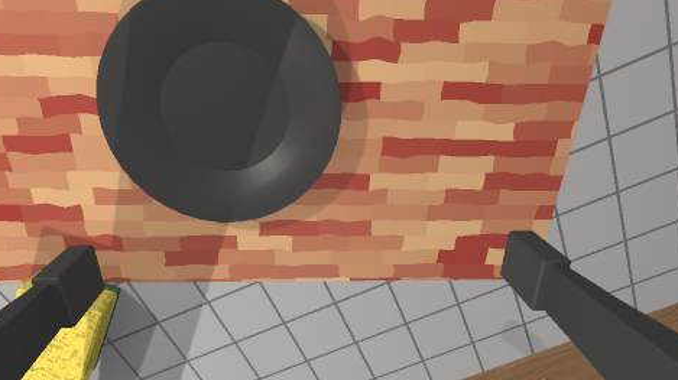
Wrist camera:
The sponge at pixel <73, 348>: nearer than 7 inches to the end effector's fingertips? True or false?
Answer: False
On which side, left or right, of the fingers is the plate at pixel <219, 100>?
Answer: Left
In the left-right direction, how far is the point at <431, 67> from the fingers in inches?
Answer: 3.8 inches to the right
From fingertips to the point at <370, 207>, what's the distance in inches?
Answer: 7.9 inches
In the gripper's frame, what is the left/right and up/down move toward the point at <610, 49> in inches?
Answer: 8.9 inches to the right; 2.1 inches up
